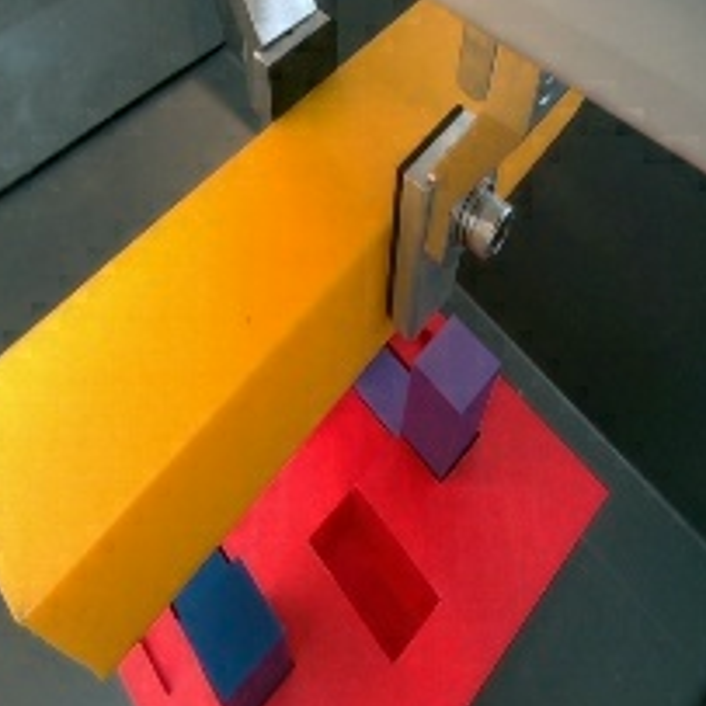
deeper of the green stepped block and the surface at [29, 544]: not found
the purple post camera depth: 26 cm
